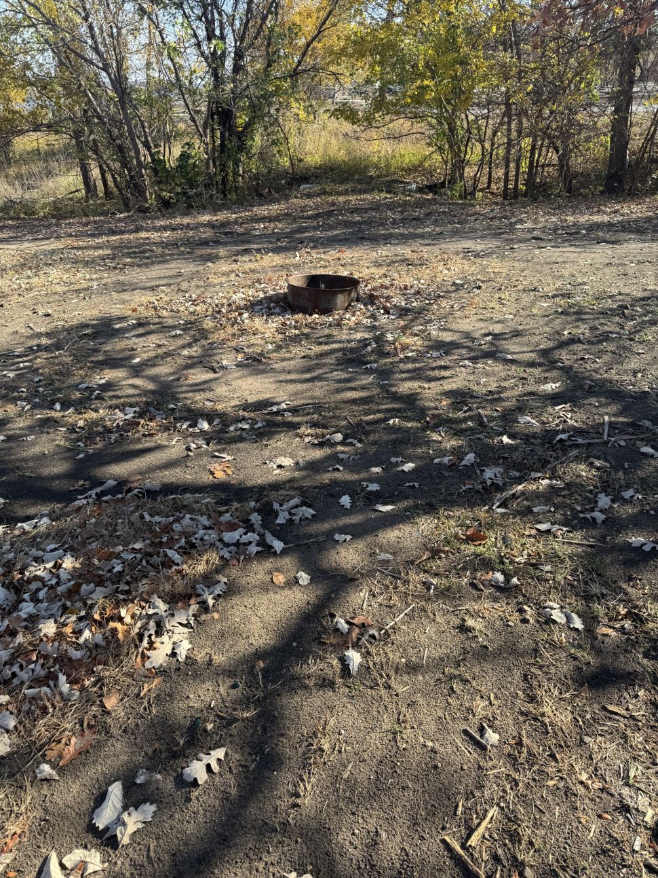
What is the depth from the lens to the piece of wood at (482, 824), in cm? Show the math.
Edge pixels: (497, 806), (468, 847)
True size across the view ≈ 16.9 cm
Size in the image = √((497 - 468)² + (847 - 806)²) = 50 px
Focal length ≈ 600 px
Depth = focal length · true size / size in the image = 600 · 16.9 / 50 = 202.8 cm
